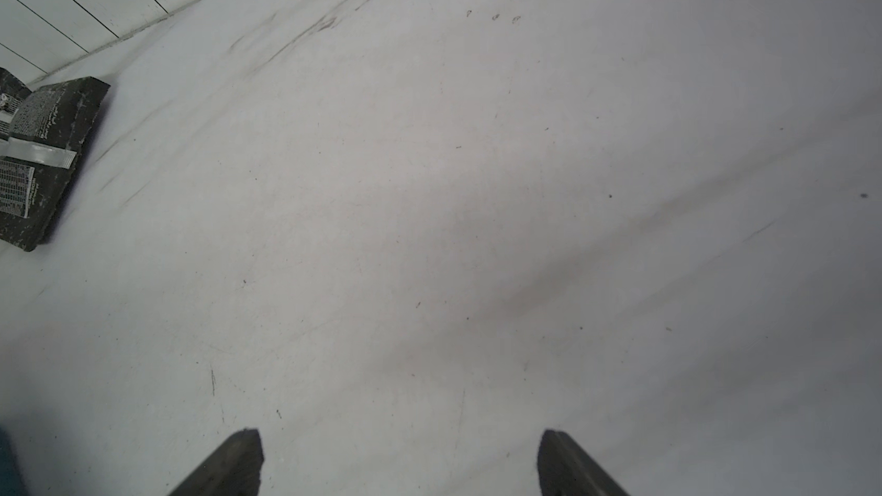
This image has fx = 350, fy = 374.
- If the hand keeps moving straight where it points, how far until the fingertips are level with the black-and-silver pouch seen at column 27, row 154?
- Still 26.6 centimeters.
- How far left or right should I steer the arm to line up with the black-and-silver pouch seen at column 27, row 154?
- Around 35.0 centimeters left.
